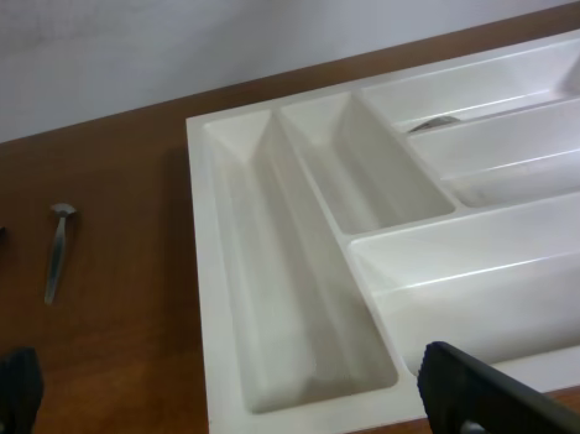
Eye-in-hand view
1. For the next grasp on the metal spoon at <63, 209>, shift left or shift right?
Left.
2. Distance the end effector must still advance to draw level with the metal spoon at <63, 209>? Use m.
0.32 meters.
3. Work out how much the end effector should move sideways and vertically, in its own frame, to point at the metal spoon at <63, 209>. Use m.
Left 0.18 meters, down 0.10 meters.
